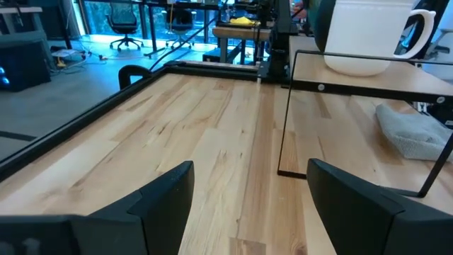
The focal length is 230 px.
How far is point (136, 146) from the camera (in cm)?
39.9
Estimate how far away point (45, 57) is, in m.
2.969
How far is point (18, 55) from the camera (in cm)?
267.4
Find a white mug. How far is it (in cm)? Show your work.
Location: (369, 21)
Endpoints: (330, 23), (431, 31)
Apparent size = √((431 - 330)² + (31 - 23)²) = 101 px
True size ≈ 12.6 cm
Depth = focal length · true size / apparent size = 230 · 12.6 / 101 = 28.7 cm
